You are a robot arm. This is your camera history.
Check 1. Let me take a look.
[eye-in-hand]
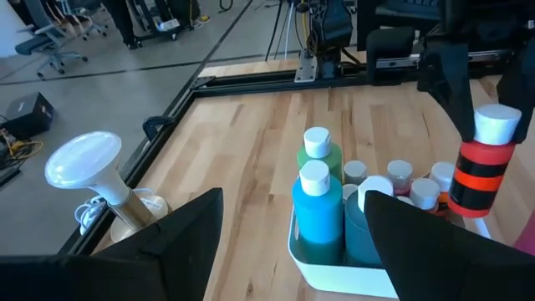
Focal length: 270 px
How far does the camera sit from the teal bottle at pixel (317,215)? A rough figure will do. 25 cm.
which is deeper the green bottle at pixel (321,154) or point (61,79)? Point (61,79).
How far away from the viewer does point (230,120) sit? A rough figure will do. 63 cm.
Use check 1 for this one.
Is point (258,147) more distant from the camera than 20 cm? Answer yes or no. Yes.
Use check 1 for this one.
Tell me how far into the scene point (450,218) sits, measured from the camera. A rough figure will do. 33 cm.
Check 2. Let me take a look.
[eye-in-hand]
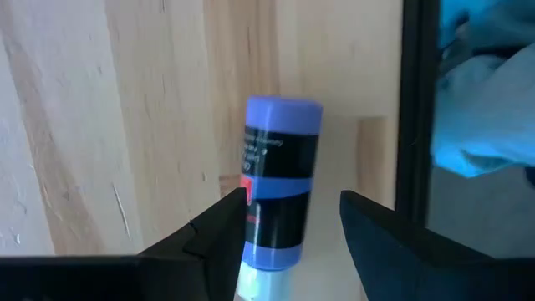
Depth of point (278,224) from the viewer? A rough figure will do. 12 cm.
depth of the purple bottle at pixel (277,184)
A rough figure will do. 11 cm.
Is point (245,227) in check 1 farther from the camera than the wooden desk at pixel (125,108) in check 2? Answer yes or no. Yes.
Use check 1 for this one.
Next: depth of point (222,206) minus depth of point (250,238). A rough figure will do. -29 cm.
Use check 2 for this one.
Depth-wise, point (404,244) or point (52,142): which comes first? Point (404,244).
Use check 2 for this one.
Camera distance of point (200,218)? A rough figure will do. 8 cm.
